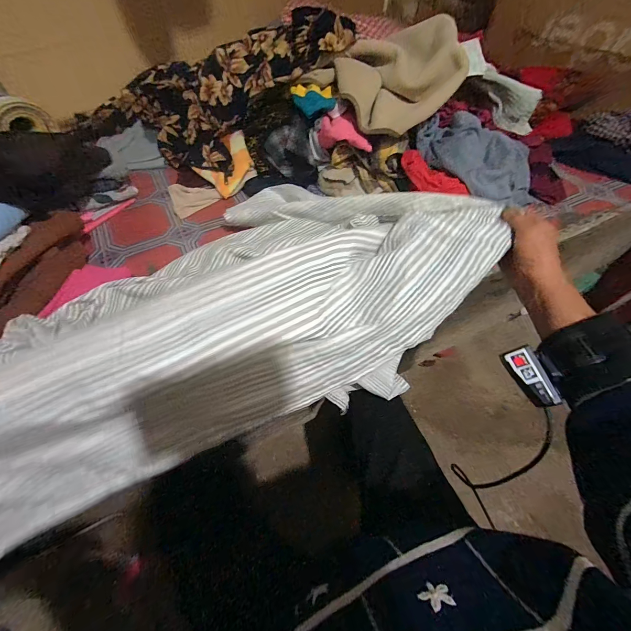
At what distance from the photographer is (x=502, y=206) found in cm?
44.5

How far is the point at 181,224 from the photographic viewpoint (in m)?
0.718

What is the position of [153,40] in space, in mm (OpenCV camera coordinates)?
(-659, -1122, 1191)

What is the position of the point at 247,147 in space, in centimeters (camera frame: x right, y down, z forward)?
(-17.6, -43.9, 78.5)

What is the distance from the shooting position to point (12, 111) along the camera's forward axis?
727 millimetres

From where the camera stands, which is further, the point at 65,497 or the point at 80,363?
the point at 65,497

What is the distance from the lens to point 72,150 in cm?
70.0

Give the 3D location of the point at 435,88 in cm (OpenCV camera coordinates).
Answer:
(26.6, -50.7, 67.7)

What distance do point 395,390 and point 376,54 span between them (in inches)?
28.78

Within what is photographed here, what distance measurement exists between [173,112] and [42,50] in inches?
24.99

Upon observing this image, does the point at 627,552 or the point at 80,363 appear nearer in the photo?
the point at 80,363

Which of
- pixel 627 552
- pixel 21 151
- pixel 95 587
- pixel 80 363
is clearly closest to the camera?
pixel 80 363

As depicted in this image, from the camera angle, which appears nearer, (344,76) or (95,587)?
(344,76)

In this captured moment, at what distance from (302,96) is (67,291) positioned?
644 mm

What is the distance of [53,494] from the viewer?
289 mm

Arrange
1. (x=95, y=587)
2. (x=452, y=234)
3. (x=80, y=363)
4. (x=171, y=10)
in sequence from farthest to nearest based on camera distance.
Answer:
(x=171, y=10) > (x=95, y=587) > (x=452, y=234) > (x=80, y=363)

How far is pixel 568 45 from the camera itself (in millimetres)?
973

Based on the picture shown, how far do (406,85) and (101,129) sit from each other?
0.881 metres

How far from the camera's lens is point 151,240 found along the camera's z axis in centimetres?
69.1

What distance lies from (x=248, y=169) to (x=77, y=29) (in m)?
1.005

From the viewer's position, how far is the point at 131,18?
1120mm

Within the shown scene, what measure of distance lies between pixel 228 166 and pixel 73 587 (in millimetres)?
1097

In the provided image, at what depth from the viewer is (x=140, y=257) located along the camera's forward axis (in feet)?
2.161
